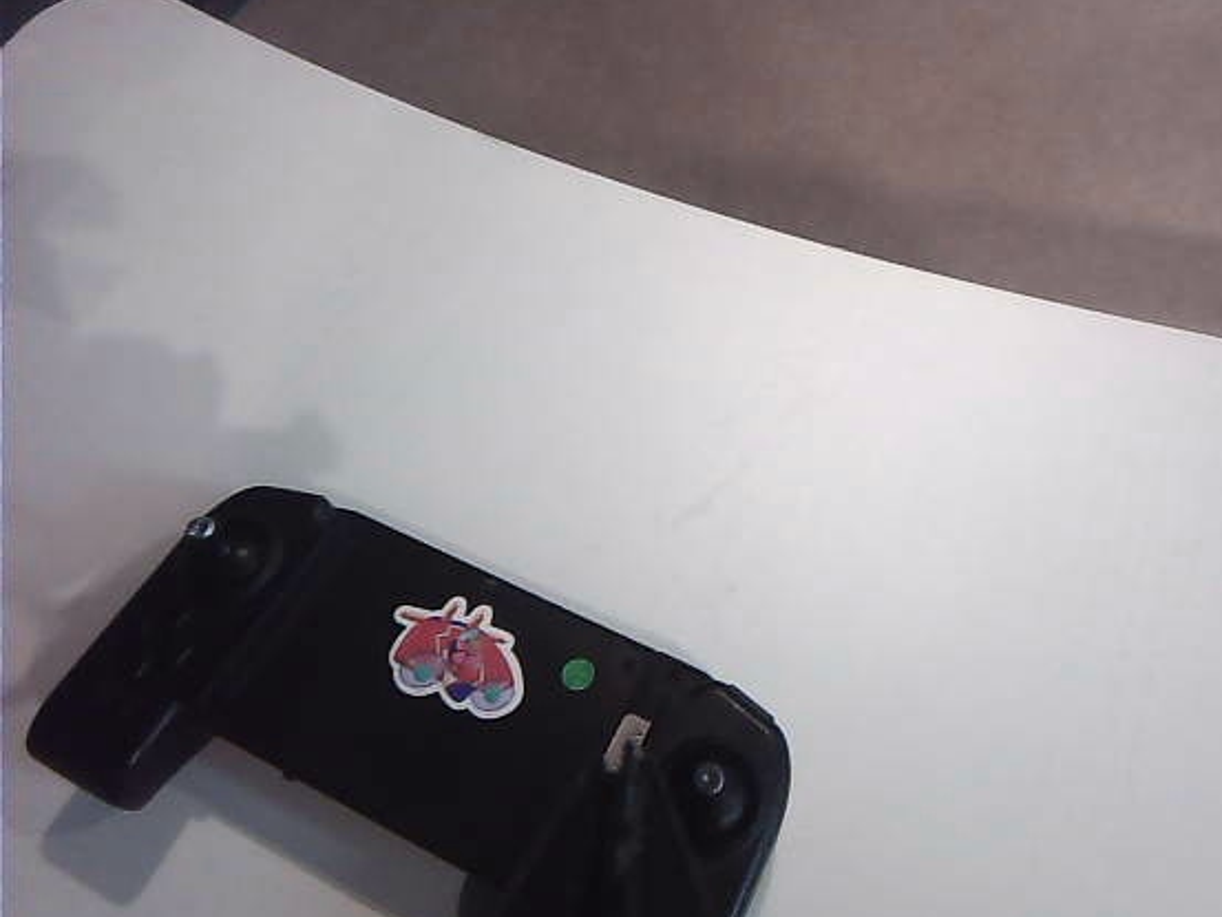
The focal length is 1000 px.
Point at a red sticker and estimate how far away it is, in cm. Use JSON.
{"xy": [456, 655], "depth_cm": 30.7}
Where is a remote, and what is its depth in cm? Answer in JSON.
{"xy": [420, 714], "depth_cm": 29.8}
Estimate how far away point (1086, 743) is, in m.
0.310
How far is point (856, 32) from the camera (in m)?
1.270
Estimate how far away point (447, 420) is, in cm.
37.5
